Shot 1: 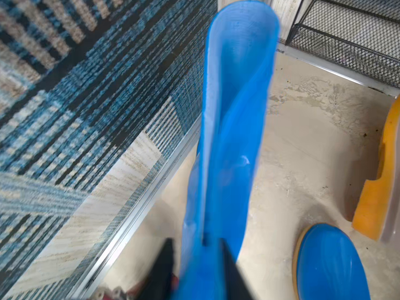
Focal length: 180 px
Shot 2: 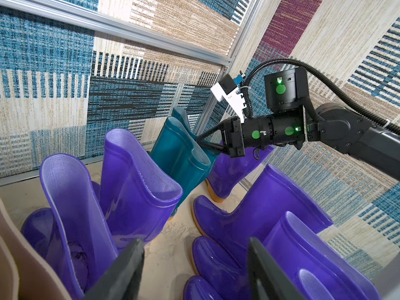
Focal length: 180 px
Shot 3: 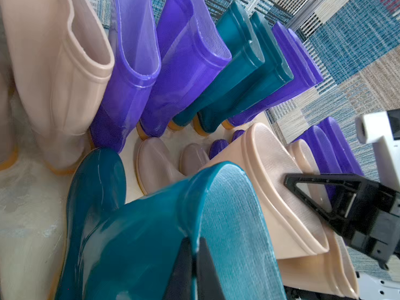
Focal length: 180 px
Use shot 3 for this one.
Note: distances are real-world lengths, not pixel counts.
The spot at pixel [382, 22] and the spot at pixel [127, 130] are 79 cm apart.
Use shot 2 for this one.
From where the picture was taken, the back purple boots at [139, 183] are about 25 cm away.
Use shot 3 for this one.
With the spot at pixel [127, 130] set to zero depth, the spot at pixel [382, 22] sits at 27 cm.
